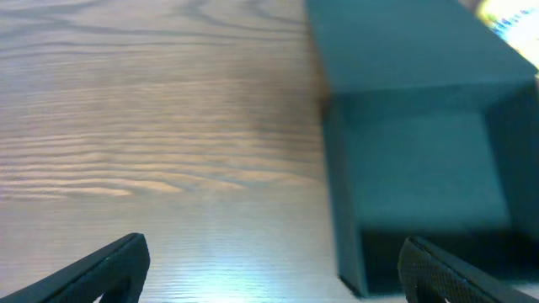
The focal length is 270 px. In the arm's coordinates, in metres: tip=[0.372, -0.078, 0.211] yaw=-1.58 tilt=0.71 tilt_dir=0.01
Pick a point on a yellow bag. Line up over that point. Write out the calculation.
Yellow bag: pixel (509, 16)
Spot straight below the gripper: (273, 230)
Error right in the image ≈ 0.267 m
Error up in the image ≈ 0.236 m
Image right, in the arm's axes = (cos(yaw), sin(yaw)) = (cos(-1.58), sin(-1.58)) = (-0.009, -1.000)
Image up, in the arm's axes = (-sin(yaw), cos(yaw)) = (1.000, -0.009)
Move = error right × image right + error up × image up = 0.267 × (-0.009, -1.000) + 0.236 × (1.000, -0.009) = (0.234, -0.269) m
Goal = tip + move = (0.372, -0.078) + (0.234, -0.269) = (0.606, -0.347) m
Distance to move = √(0.234² + (-0.269)²) = 0.357 m
Lined up already (within 0.02 m)? 0.357 ≥ 0.02, so no
